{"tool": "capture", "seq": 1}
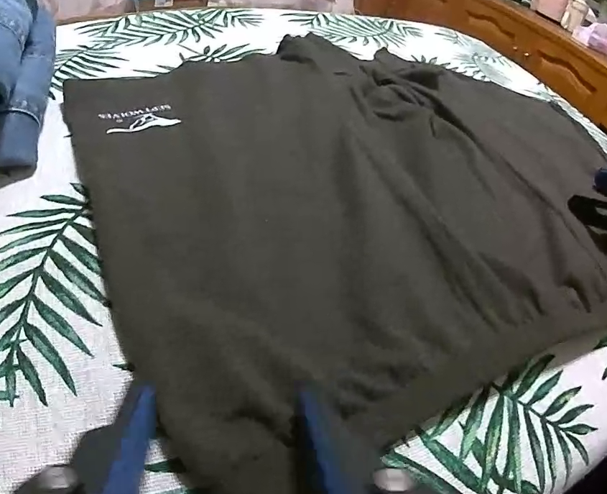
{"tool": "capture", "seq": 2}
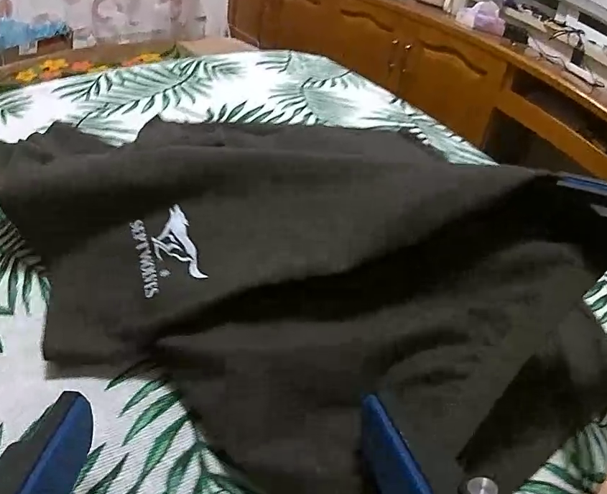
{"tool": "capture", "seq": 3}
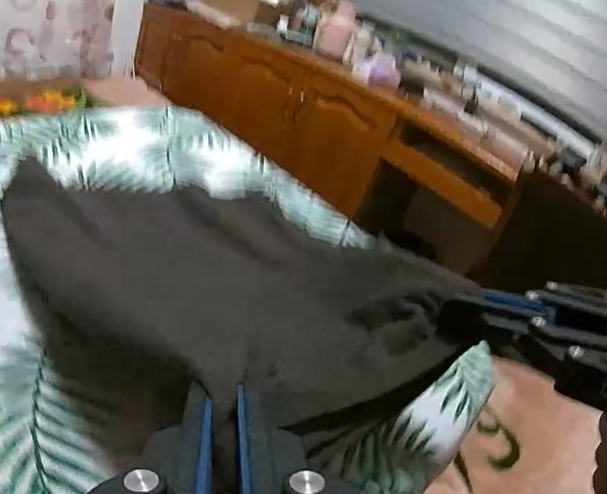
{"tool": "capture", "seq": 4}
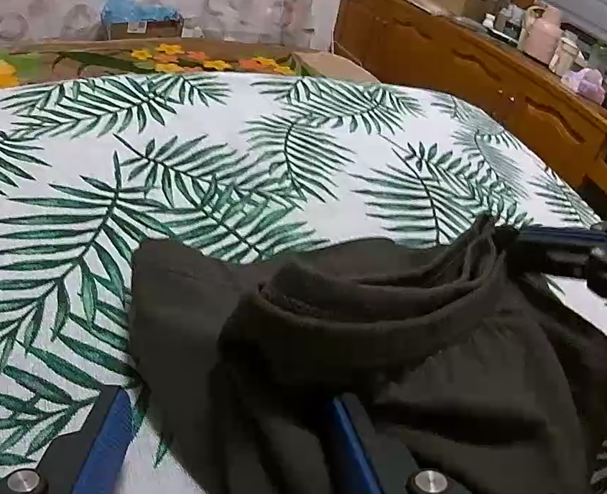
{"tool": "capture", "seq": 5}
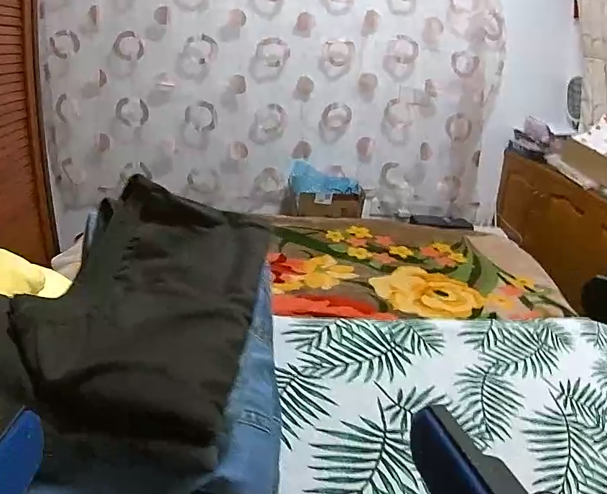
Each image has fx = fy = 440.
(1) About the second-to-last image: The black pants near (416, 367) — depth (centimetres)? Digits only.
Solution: 13
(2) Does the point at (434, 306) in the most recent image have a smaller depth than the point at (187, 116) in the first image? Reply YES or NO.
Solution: NO.
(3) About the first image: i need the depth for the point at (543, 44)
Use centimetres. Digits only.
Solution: 127
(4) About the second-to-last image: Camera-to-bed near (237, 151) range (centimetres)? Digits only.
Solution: 26
